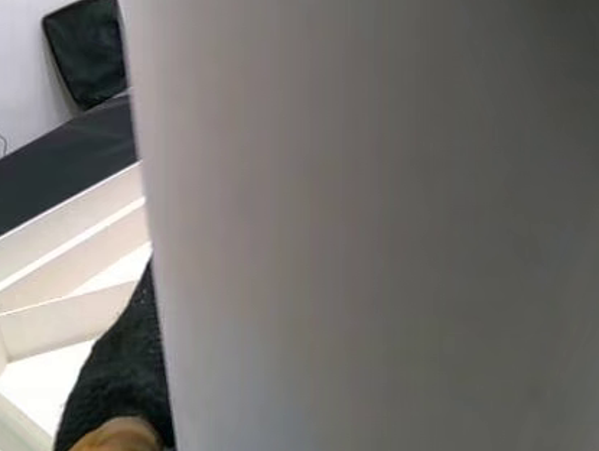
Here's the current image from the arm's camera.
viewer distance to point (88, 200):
15.8 inches
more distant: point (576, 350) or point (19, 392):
Point (19, 392)
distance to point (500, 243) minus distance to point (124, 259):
-13.0 inches
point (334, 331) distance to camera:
2.1 inches
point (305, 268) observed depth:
2.0 inches
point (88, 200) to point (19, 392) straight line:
6.1 inches
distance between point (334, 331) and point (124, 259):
13.6 inches
